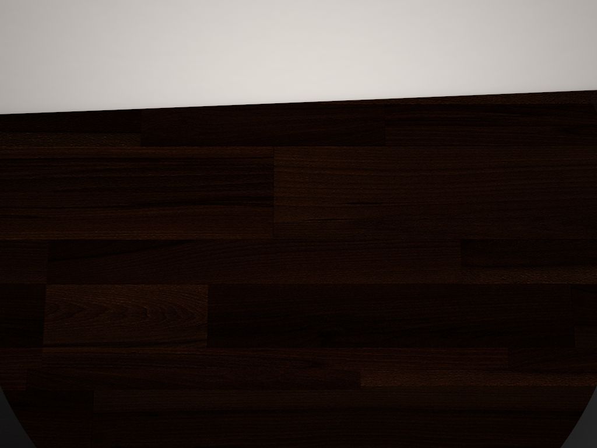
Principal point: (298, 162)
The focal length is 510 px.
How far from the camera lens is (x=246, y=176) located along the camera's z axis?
1.57 ft

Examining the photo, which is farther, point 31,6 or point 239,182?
point 239,182

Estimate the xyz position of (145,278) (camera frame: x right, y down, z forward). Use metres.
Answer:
(-0.14, 0.11, 0.47)

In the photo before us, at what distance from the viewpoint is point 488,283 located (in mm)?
467

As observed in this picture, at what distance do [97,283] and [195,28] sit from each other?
0.32m

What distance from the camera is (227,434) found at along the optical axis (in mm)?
452

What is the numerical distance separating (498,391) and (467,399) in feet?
0.09

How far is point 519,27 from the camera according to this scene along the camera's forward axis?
0.80ft

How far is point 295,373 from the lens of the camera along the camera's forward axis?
46 centimetres

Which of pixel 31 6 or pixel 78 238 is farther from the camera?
pixel 78 238

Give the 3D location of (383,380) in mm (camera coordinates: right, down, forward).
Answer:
(76, 194, 457)

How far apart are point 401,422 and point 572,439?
151 mm

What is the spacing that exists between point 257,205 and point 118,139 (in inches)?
5.7

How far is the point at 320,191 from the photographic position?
0.48 m

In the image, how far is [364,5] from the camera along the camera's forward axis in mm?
213

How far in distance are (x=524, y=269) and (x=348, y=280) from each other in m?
0.16

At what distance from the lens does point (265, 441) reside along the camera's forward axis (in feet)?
1.48

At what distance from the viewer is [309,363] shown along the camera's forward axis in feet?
1.51

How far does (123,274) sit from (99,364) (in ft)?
0.27

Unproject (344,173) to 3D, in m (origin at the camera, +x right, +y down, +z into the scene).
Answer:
(0.04, 0.01, 0.48)
